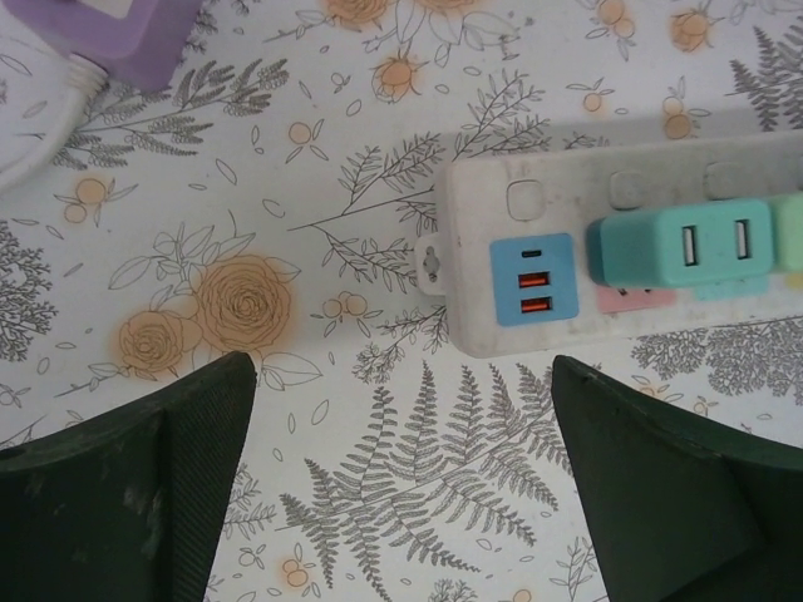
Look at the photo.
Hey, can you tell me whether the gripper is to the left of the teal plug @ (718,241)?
Yes
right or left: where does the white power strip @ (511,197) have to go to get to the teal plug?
Right
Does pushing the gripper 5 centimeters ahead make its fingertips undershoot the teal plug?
No
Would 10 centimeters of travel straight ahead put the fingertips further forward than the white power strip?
Yes
